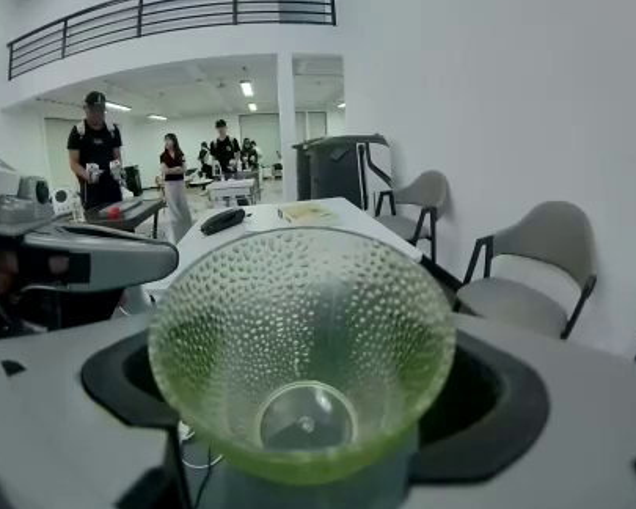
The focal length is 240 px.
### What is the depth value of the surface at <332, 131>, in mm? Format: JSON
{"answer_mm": 5335}

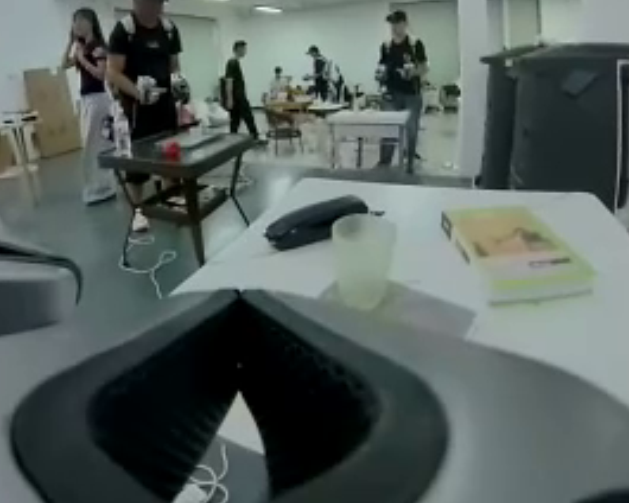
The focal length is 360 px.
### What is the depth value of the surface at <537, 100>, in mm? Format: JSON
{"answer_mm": 1297}

